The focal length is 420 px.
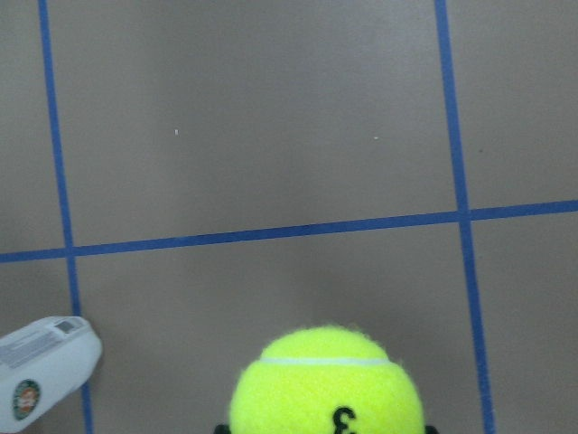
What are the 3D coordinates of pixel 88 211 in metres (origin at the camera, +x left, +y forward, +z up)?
(0.210, 0.434, 0.005)

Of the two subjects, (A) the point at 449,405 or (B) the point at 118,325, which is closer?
(A) the point at 449,405

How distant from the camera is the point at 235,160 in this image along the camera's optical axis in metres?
0.410

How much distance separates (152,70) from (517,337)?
1.415 ft

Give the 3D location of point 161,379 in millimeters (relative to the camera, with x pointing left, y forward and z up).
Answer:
(130, 422, -166)

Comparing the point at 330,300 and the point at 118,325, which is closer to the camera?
the point at 330,300

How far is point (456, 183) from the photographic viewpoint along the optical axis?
0.378m

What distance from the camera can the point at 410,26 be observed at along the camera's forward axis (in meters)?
0.385

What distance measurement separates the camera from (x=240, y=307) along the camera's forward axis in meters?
0.409

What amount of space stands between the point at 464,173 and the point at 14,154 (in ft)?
1.509

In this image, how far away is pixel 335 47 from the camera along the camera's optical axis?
395 mm

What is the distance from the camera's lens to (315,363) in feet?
0.452

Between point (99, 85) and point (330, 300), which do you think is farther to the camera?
point (99, 85)

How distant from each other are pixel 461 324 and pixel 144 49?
408 millimetres

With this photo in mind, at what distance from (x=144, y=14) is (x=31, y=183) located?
0.705ft

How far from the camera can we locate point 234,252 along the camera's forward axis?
41.0 cm

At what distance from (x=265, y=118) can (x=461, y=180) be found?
0.192 meters

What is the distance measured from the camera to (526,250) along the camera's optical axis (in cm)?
37.0

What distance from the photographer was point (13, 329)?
0.450 meters

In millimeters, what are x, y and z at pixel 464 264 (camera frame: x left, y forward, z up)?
(-159, 377, -44)

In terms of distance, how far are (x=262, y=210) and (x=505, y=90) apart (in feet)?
0.808
